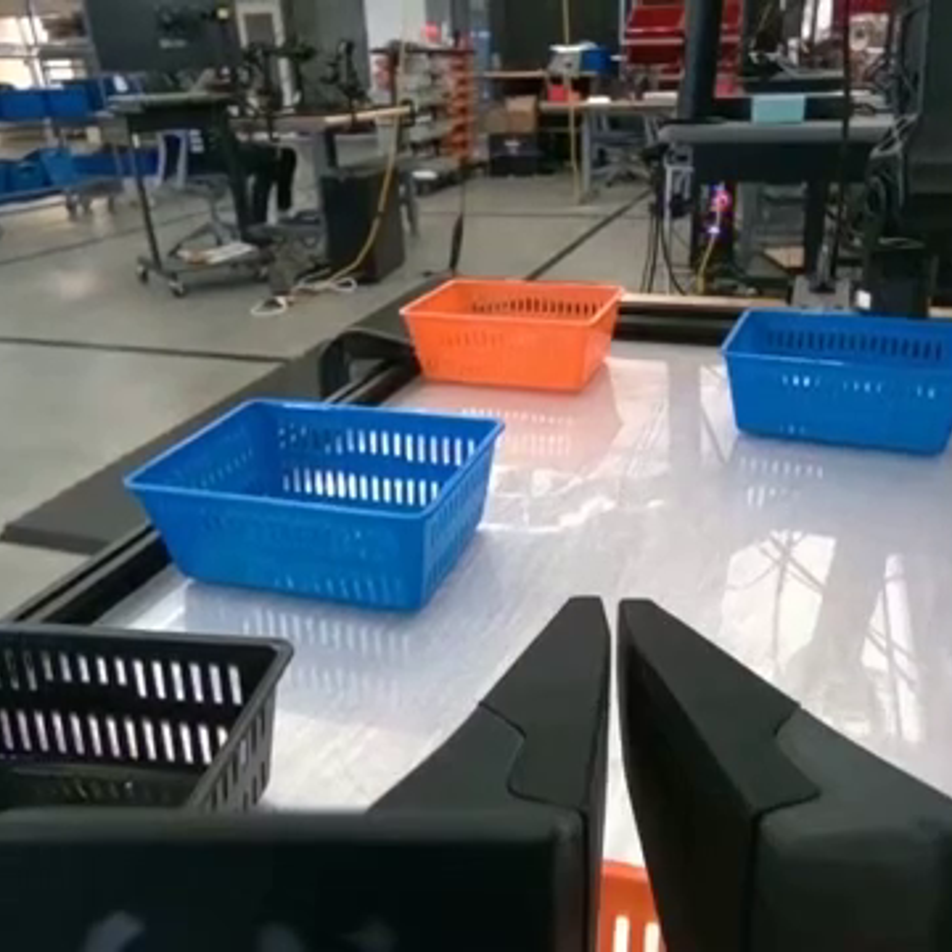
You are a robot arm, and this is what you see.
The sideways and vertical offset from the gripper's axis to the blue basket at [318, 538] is 12.7cm left and 12.7cm down.
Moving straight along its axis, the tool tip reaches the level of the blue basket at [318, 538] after 32.5cm.
